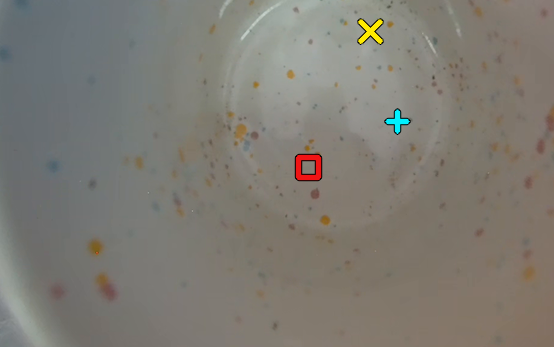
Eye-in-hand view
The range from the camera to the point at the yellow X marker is 12.1 centimeters.
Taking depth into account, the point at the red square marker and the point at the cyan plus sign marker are 3.1 centimeters apart.
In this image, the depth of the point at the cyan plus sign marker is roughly 12.4 centimeters.
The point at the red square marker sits 13.1 centimeters from the camera.
